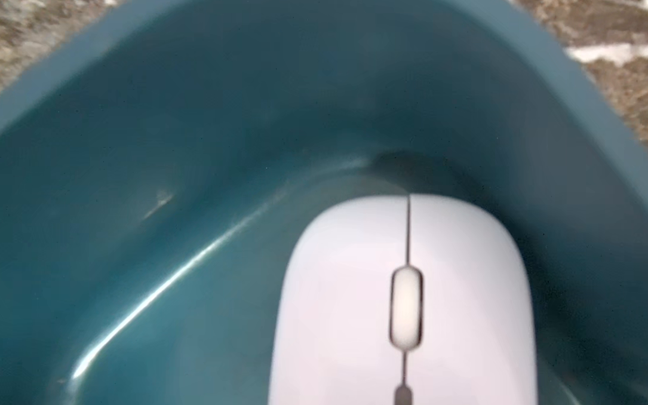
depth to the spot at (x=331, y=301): 8.7 cm.
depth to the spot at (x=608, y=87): 11.6 cm.
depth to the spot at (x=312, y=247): 9.4 cm.
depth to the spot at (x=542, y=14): 12.4 cm.
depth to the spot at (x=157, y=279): 12.4 cm.
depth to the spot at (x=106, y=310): 12.3 cm.
